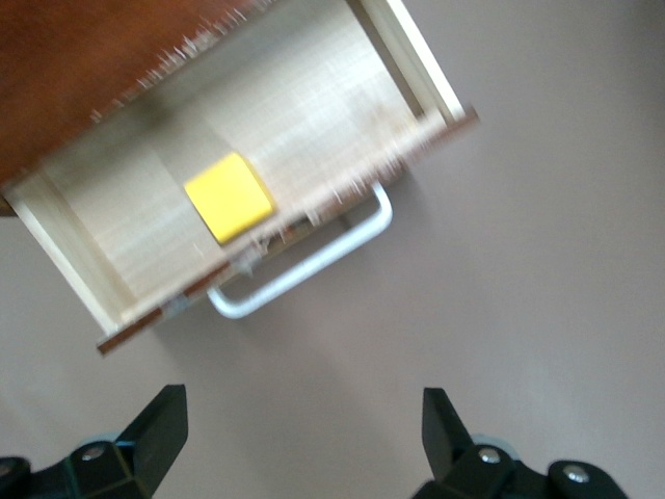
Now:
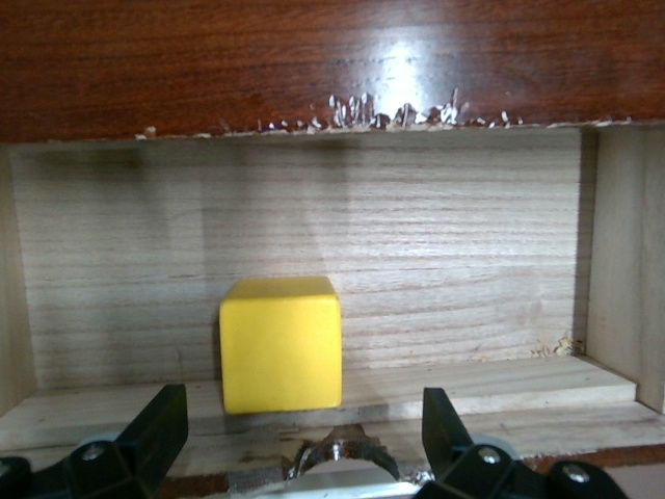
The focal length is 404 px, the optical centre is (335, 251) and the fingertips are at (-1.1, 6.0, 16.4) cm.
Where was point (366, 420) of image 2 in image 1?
[295, 211]
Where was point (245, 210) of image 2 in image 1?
[182, 147]
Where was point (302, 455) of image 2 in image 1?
[263, 237]
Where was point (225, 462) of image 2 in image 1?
[227, 260]
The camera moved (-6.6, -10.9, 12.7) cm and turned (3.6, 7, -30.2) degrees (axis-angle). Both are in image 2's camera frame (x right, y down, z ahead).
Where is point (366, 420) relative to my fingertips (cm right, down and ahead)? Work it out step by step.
Same point in image 1: (295, 211)
Lens distortion: small
Without the rotation = (295, 211) rotated by (-3.6, -7, 30.2) degrees = (266, 207)
Disparity in y = 207 - 420 = -213 px
Pixels from centre = 207 - 251 = -44 px
Depth = (focal length * move down - pixels from centre * move ahead) / disparity = (404 * (-10.9) - (-44) * 12.7) / (-213) = (-4403.6 - (-558.8)) / (-213) = -3844.8 / (-213) = 18.1 cm
Right of the camera = (x - centre x) * depth / focal length = (366 - 335) * 18.1 / 404 = 1.4 cm
Down from the camera = (y - centre y) * depth / focal length = (420 - 251) * 18.1 / 404 = 7.6 cm
From the fingertips = (right, down, depth) - fingertips = (1.4, 7.6, 18.1) - (-1.1, 6.0, 16.4) = (2.5, 1.6, 1.7) cm
Between the fingers? no
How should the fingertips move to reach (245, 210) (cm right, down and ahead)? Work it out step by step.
Same point in image 1: (182, 147)
Lens distortion: small
Without the rotation = (182, 147) rotated by (-3.6, -7, 30.2) degrees = (199, 92)
Disparity in y = 92 - 210 = -118 px
Pixels from centre = 92 - 251 = -159 px
Depth = (focal length * move down - pixels from centre * move ahead) / disparity = (404 * (-10.9) - (-159) * 12.7) / (-118) = (-4403.6 - (-2019.3)) / (-118) = -2384.3 / (-118) = 20.2 cm
Right of the camera = (x - centre x) * depth / focal length = (245 - 335) * 20.2 / 404 = -4.5 cm
Down from the camera = (y - centre y) * depth / focal length = (210 - 251) * 20.2 / 404 = -2.0 cm
From the fingertips = (right, down, depth) - fingertips = (-4.5, -2.0, 20.2) - (-1.1, 6.0, 16.4) = (-3.4, -8.0, 3.8) cm
Between the fingers? no
